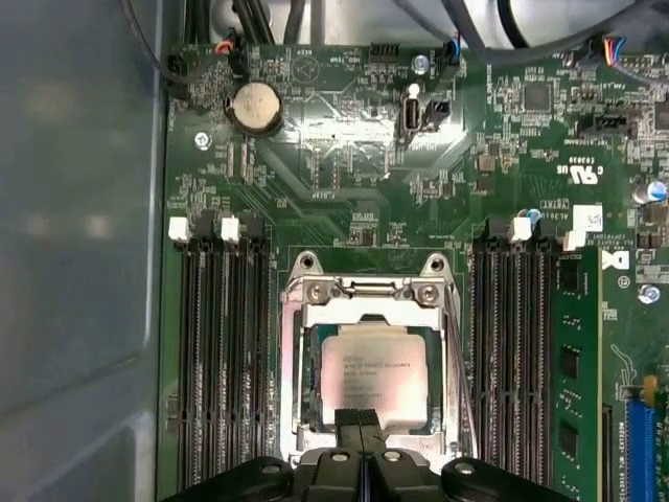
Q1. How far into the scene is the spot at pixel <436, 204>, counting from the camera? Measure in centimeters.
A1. 18 centimeters from the camera.

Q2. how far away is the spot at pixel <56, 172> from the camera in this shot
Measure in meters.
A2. The camera is 0.11 meters from the spot at pixel <56, 172>.

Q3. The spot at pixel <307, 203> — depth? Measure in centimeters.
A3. About 18 centimeters from the camera.

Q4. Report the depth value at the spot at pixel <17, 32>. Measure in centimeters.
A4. 10 centimeters.

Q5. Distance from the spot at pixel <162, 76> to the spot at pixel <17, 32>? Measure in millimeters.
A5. About 73 millimeters apart.

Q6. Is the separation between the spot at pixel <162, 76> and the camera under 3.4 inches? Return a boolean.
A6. false

